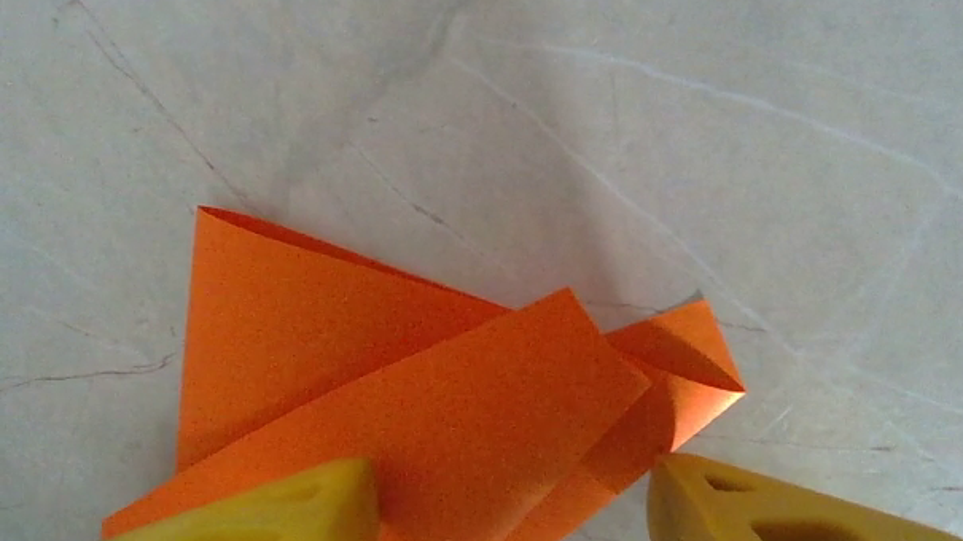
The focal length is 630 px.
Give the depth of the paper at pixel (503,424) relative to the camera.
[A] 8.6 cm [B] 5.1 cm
[A]
